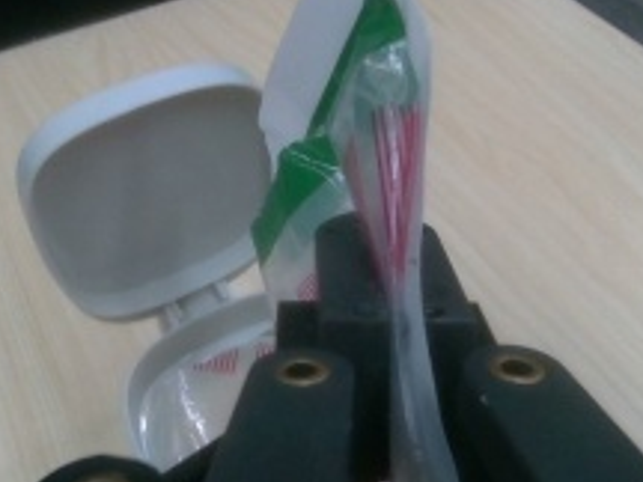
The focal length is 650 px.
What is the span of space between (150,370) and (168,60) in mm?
301

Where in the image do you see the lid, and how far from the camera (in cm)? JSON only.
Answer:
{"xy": [141, 182], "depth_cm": 17.1}

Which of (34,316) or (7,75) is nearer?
(34,316)

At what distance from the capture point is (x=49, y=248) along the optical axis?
16.7cm

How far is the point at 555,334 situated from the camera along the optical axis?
32.6 cm

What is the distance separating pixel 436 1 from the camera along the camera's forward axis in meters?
0.498

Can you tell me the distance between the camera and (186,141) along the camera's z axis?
169 millimetres

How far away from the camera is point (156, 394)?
200 millimetres

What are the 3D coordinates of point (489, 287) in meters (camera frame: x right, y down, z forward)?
(0.088, 0.024, 0.341)

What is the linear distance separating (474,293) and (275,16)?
26.5 centimetres

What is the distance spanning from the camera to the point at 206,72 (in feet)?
0.533

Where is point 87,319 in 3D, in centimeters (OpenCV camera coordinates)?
(-11.7, 3.9, 32.1)

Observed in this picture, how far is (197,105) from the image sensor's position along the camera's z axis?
0.163 meters

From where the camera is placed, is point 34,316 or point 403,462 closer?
point 403,462

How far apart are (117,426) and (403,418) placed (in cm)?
24.2

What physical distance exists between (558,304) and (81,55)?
0.349 metres

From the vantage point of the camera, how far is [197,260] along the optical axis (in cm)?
20.4

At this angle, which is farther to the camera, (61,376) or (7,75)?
(7,75)
